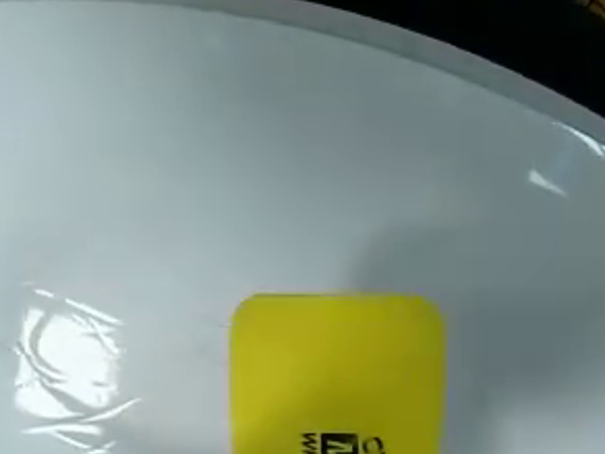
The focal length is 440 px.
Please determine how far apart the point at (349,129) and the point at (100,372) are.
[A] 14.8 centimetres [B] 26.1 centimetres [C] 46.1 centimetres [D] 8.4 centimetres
[A] 14.8 centimetres
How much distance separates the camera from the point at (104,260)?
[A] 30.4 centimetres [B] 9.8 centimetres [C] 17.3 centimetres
[C] 17.3 centimetres
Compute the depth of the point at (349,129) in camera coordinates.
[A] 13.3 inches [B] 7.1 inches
[B] 7.1 inches
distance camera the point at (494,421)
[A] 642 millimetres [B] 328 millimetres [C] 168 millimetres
[C] 168 millimetres
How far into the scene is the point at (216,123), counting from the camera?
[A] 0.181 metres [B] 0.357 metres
[A] 0.181 metres
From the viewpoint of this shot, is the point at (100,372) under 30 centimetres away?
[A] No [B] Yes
[B] Yes
